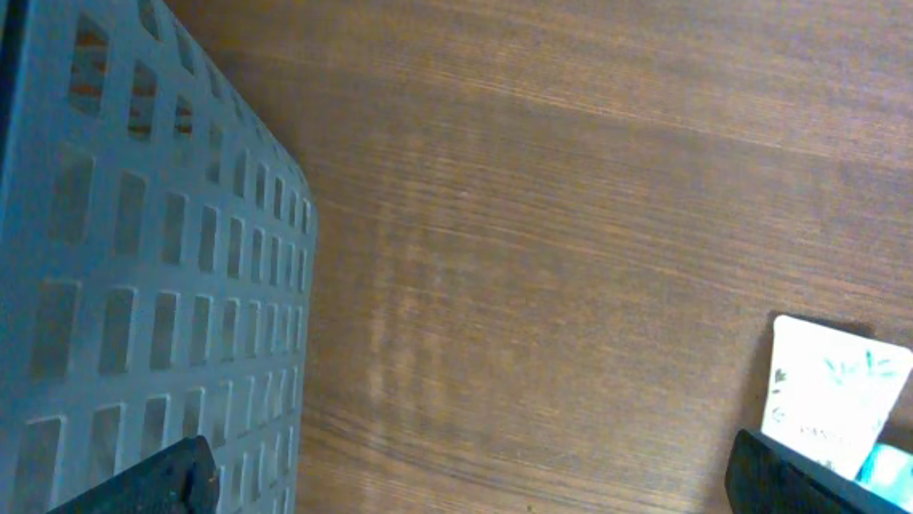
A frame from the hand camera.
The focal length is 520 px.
How far left/right must the TCP travel to sit in line with the grey perforated bin at [138, 285] (inches)? Return JSON. Use signs: + is right.
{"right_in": -4.2}
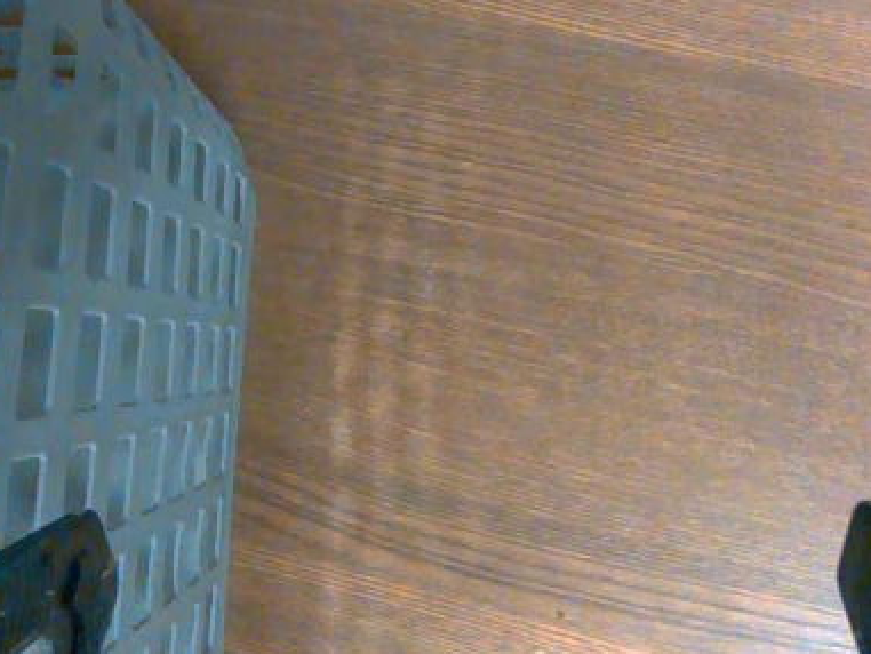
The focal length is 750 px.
How far left/right must the TCP travel to sit in line with the grey perforated bin at [1, 373] (inches)? Return JSON. Count right as positive.
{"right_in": -4.3}
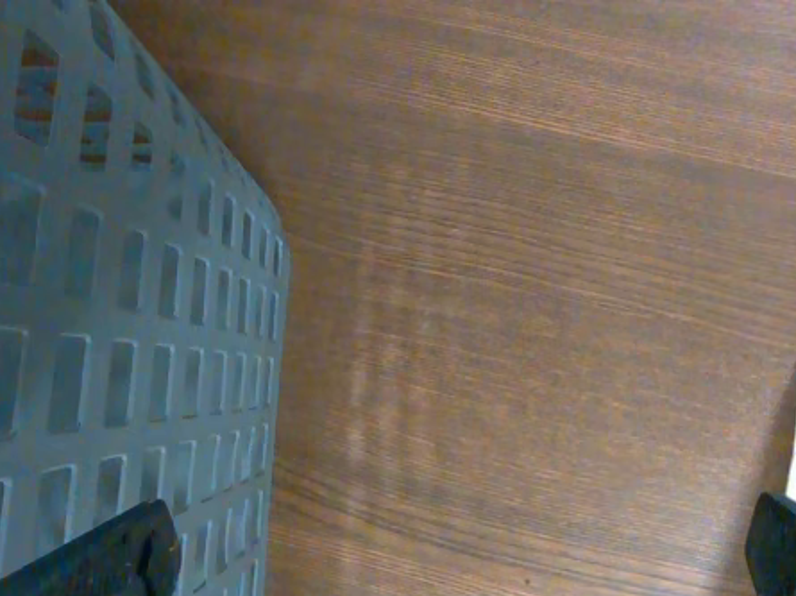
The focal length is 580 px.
How far left/right must the TCP travel to sit in line with the grey perforated bin at [93, 385] (inches)? Return JSON. Use signs: + is right.
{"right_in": -4.3}
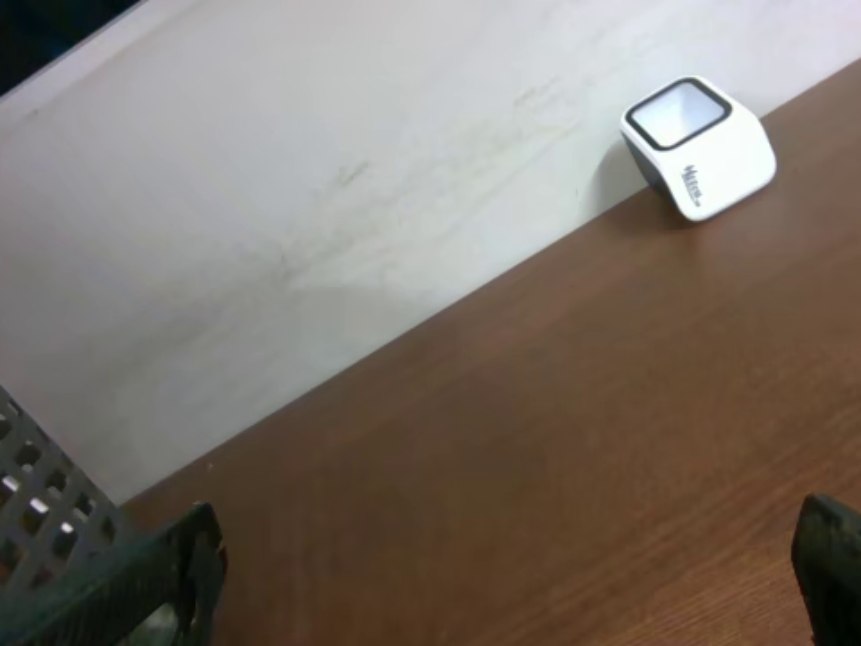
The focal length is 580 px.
How far left/right must the TCP travel to sit in line with the grey perforated bin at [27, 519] (inches)? Return JSON. Positive means right.
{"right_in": -10.7}
